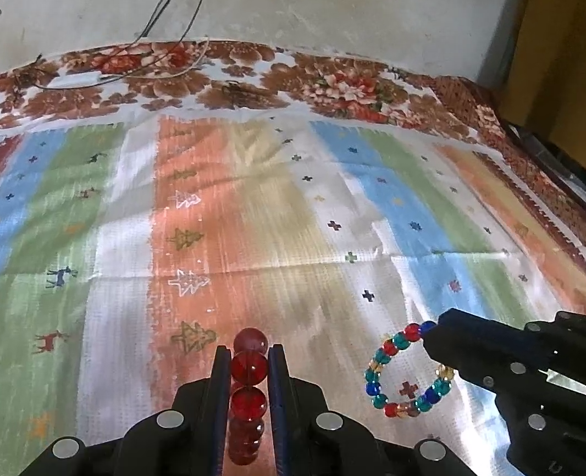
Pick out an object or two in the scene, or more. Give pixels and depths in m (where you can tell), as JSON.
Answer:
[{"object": "floral bedspread", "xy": [297, 76], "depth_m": 0.846}, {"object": "yellow garment", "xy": [573, 39]}, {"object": "striped cloth", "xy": [187, 219], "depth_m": 0.401}, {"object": "charger", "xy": [77, 76], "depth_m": 0.676}, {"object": "red bead bracelet", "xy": [247, 400]}]

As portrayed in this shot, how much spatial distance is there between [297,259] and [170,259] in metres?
0.14

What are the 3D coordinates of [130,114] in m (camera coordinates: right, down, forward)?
(-0.319, -0.261, 0.595)

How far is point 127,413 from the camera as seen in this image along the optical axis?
0.703 feet

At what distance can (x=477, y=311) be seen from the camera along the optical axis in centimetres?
39.0

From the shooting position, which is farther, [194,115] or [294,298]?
[194,115]

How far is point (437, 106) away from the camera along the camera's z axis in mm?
961

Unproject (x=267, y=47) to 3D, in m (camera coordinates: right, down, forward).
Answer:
(-0.055, -0.557, 0.873)

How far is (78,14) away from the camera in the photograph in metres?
0.65

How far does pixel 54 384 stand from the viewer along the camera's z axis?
0.690 feet

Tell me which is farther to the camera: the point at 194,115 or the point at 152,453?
the point at 194,115

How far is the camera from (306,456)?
0.214 feet

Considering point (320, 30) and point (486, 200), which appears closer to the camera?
point (486, 200)

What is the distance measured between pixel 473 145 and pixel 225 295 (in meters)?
0.90

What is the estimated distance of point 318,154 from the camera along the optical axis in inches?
23.16

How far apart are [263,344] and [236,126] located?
22.12 inches

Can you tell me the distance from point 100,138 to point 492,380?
62.4 centimetres

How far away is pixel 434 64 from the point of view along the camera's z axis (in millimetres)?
1071
